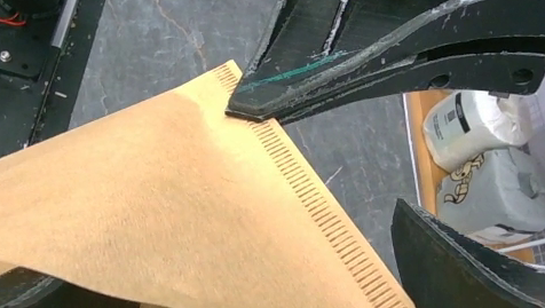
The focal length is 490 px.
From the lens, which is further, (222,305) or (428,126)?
(428,126)

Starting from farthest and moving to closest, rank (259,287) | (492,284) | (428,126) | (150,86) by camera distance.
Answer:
(428,126) > (150,86) > (259,287) > (492,284)

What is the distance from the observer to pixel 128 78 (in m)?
0.574

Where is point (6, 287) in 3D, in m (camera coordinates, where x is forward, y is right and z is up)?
(0.086, -0.046, -0.023)

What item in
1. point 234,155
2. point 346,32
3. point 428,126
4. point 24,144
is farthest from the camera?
point 428,126

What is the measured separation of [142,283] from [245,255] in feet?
0.076

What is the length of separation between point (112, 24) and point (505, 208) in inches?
20.23

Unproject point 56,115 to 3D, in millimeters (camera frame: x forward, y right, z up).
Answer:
(526, -229, 41)

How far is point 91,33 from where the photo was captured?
0.579 m

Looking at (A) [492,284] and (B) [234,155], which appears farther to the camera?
(B) [234,155]

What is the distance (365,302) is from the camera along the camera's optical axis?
0.357ft

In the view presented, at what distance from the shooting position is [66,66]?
55.3 cm

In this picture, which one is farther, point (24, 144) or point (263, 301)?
point (24, 144)

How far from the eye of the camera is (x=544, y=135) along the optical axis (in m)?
0.730

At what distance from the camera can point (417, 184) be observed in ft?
2.260

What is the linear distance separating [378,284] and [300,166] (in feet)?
0.139

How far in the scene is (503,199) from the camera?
57.1 centimetres

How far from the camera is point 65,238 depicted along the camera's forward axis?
10.9 cm

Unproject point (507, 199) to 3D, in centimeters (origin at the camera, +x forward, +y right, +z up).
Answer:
(57.3, 27.6, -5.4)

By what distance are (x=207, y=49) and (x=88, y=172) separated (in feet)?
1.723

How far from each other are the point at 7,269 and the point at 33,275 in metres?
0.017

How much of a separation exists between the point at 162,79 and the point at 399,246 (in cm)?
49.2

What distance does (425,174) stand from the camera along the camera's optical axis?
0.691m
